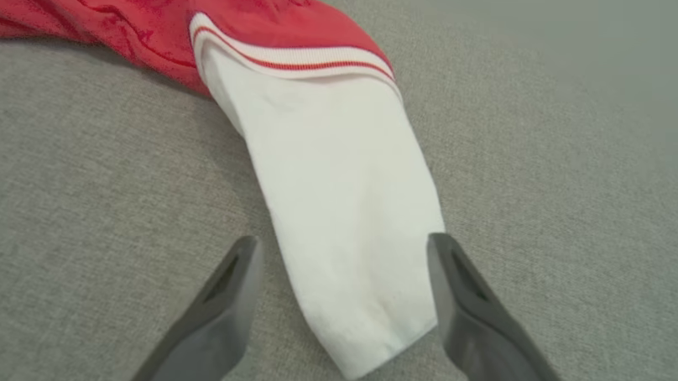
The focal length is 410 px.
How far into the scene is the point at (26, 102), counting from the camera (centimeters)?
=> ~16.2 cm.
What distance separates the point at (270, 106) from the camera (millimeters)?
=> ~152 mm.
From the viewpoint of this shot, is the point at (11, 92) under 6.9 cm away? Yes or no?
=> No.
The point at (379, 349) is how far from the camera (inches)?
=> ~4.9 in.
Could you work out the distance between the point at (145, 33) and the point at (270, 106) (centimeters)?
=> ~7.9 cm.
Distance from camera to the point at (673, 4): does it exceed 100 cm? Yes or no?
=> No.
